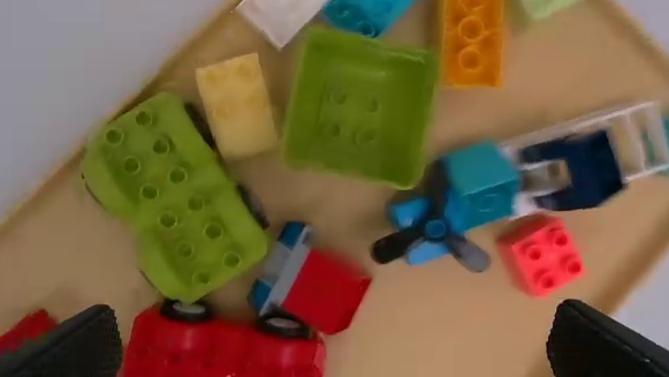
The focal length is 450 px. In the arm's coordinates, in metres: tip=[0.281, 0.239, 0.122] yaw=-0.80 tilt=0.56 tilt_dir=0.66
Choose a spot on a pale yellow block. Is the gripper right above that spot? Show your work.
Pale yellow block: at (237, 105)
Spot straight below the gripper: (318, 261)
Error right in the image ≈ -0.041 m
Error up in the image ≈ 0.079 m
Image right, in the arm's axes = (cos(yaw), sin(yaw)) = (cos(-0.80), sin(-0.80)) = (0.697, -0.717)
Image up, in the arm's axes = (-sin(yaw), cos(yaw)) = (0.717, 0.697)
Move = error right × image right + error up × image up = -0.041 × (0.697, -0.717) + 0.079 × (0.717, 0.697) = (0.028, 0.084) m
Target = tip + move = (0.281, 0.239) + (0.028, 0.084) = (0.309, 0.323) m
Distance to move = √(0.028² + 0.084²) = 0.089 m
Lined up (within 0.02 m)? 0.089 ≥ 0.02, so no
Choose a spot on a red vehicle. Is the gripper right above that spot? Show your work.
Red vehicle: at (226, 375)
Spot straight below the gripper: (318, 261)
Error right in the image ≈ -0.044 m
Error up in the image ≈ -0.053 m
Image right, in the arm's axes = (cos(yaw), sin(yaw)) = (cos(-0.80), sin(-0.80)) = (0.697, -0.717)
Image up, in the arm's axes = (-sin(yaw), cos(yaw)) = (0.717, 0.697)
Move = error right × image right + error up × image up = -0.044 × (0.697, -0.717) + (-0.053) × (0.717, 0.697) = (-0.069, -0.005) m
Target = tip + move = (0.281, 0.239) + (-0.069, -0.005) = (0.212, 0.234) m
Distance to move = √((-0.069)² + (-0.005)²) = 0.069 m
Lined up (within 0.02 m)? 0.069 ≥ 0.02, so no
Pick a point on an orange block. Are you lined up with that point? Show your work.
Orange block: at (471, 28)
Spot straight below the gripper: (318, 261)
Error right in the image ≈ 0.081 m
Error up in the image ≈ 0.121 m
Image right, in the arm's axes = (cos(yaw), sin(yaw)) = (cos(-0.80), sin(-0.80)) = (0.697, -0.717)
Image up, in the arm's axes = (-sin(yaw), cos(yaw)) = (0.717, 0.697)
Move = error right × image right + error up × image up = 0.081 × (0.697, -0.717) + 0.121 × (0.717, 0.697) = (0.143, 0.026) m
Target = tip + move = (0.281, 0.239) + (0.143, 0.026) = (0.424, 0.265) m
Distance to move = √(0.143² + 0.026²) = 0.145 m
Lined up (within 0.02 m)? 0.145 ≥ 0.02, so no
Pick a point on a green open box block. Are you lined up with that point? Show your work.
Green open box block: at (359, 103)
Spot straight below the gripper: (318, 261)
Error right in the image ≈ 0.021 m
Error up in the image ≈ 0.079 m
Image right, in the arm's axes = (cos(yaw), sin(yaw)) = (cos(-0.80), sin(-0.80)) = (0.697, -0.717)
Image up, in the arm's axes = (-sin(yaw), cos(yaw)) = (0.717, 0.697)
Move = error right × image right + error up × image up = 0.021 × (0.697, -0.717) + 0.079 × (0.717, 0.697) = (0.071, 0.040) m
Target = tip + move = (0.281, 0.239) + (0.071, 0.040) = (0.352, 0.279) m
Distance to move = √(0.071² + 0.040²) = 0.081 m
Lined up (within 0.02 m)? 0.081 ≥ 0.02, so no
